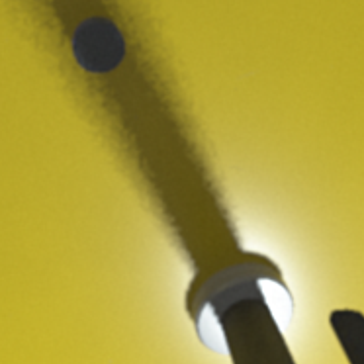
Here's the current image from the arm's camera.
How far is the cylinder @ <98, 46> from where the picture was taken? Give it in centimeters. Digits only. 32.6
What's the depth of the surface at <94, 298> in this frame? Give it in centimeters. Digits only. 44.1
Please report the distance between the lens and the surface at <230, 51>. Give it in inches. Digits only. 14.6
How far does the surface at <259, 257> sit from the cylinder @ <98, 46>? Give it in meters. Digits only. 0.227
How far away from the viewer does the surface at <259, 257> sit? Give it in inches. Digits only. 17.8
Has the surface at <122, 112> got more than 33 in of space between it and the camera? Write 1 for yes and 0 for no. 0
